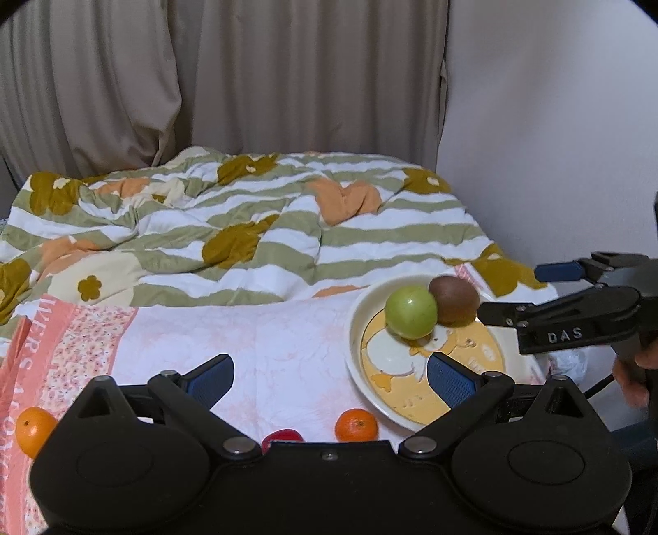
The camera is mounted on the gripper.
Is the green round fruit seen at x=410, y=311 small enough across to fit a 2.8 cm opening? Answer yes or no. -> No.
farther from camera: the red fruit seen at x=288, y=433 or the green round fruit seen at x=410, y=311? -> The green round fruit.
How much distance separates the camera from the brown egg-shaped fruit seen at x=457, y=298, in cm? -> Roughly 31.5 cm.
